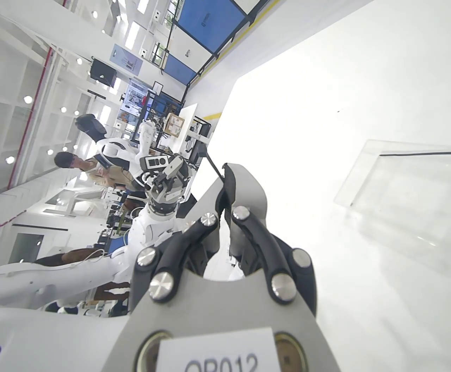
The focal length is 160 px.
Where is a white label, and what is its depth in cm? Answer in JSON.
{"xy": [249, 350], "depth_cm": 4.3}
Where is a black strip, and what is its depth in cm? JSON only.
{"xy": [47, 228], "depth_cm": 413.6}
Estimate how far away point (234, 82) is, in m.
2.386
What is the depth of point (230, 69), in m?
2.615
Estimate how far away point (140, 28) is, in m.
4.190
